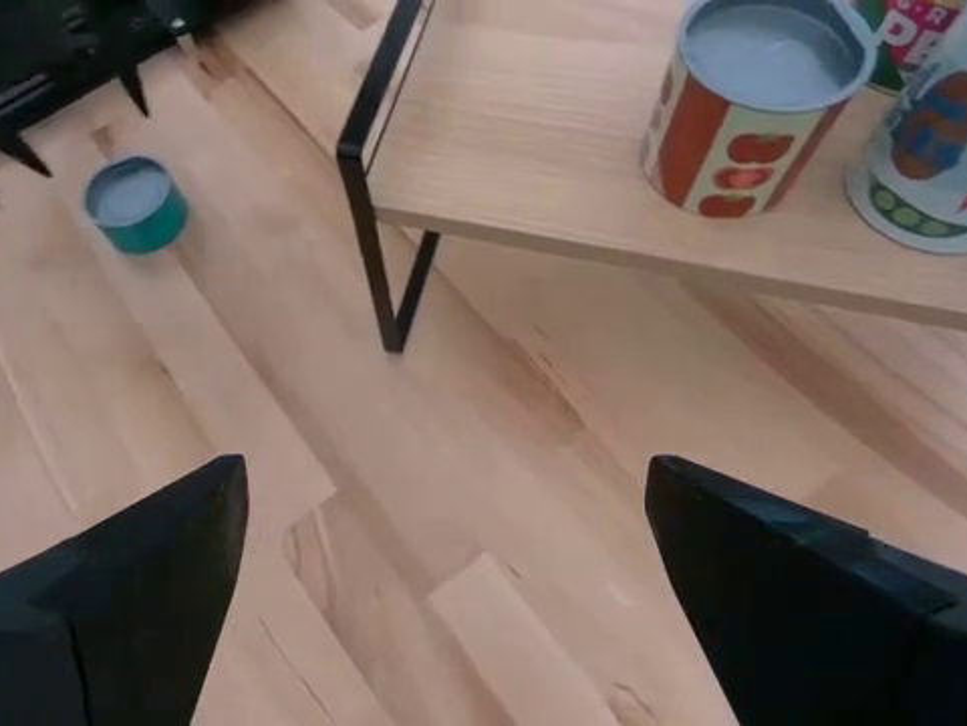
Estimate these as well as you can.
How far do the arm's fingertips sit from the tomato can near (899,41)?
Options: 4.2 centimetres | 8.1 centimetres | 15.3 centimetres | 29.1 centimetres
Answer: 29.1 centimetres
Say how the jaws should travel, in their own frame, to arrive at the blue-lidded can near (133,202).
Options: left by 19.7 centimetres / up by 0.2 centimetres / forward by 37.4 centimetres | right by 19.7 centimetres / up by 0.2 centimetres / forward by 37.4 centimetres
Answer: left by 19.7 centimetres / up by 0.2 centimetres / forward by 37.4 centimetres
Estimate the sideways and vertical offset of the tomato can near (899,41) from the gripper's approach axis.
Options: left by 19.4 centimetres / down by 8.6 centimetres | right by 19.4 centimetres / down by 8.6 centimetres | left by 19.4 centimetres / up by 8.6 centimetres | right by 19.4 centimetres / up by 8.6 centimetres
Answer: right by 19.4 centimetres / up by 8.6 centimetres
